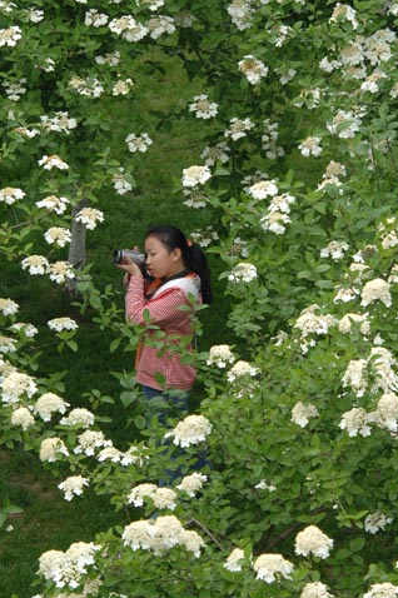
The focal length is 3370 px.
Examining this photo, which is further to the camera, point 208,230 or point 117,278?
point 117,278

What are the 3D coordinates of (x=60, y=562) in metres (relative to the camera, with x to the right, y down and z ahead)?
(-0.41, 0.77, 9.88)

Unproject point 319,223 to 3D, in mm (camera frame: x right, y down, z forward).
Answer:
(516, -324, 14418)

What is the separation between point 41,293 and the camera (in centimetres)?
2169

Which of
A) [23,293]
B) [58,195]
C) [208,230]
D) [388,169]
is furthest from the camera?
[23,293]

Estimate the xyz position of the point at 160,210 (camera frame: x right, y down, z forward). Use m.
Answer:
(-0.27, -0.63, 24.16)

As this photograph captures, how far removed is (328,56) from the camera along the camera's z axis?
1512 cm

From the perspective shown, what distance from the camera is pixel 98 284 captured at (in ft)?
72.5

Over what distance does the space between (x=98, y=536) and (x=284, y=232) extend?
9.27 feet

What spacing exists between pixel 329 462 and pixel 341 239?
2364 millimetres

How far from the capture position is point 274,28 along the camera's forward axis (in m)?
15.6

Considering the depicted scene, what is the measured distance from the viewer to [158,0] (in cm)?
1612

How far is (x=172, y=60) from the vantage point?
28.8m

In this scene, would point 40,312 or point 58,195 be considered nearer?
point 58,195

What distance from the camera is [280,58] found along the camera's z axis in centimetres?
1589

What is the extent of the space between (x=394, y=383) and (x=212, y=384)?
1.72 m

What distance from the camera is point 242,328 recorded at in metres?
12.2

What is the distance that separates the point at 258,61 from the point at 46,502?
10.1 feet

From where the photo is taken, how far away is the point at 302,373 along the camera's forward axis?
10.7m

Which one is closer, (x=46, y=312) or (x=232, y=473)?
(x=232, y=473)

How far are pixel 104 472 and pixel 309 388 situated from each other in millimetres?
808

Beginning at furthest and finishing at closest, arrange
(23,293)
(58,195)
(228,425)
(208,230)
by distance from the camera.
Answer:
1. (23,293)
2. (208,230)
3. (58,195)
4. (228,425)

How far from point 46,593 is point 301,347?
4.95 ft
